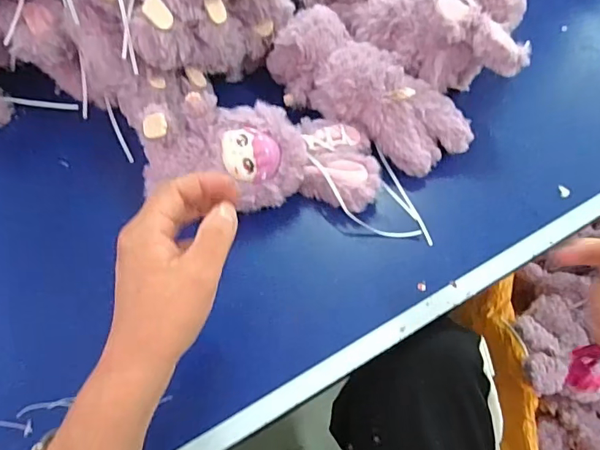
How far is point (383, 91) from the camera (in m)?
0.467
